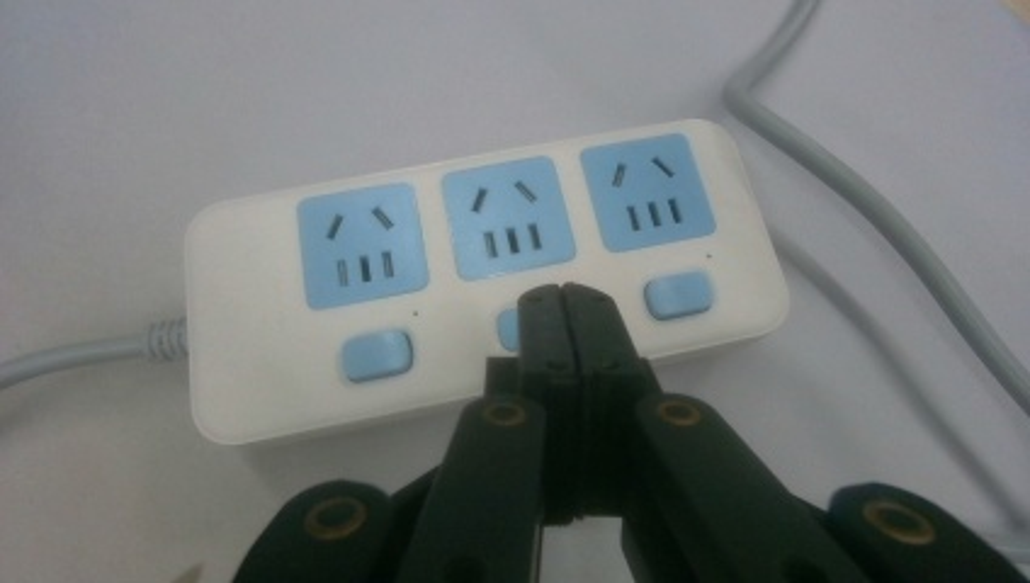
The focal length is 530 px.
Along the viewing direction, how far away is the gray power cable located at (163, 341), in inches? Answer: 5.9 inches
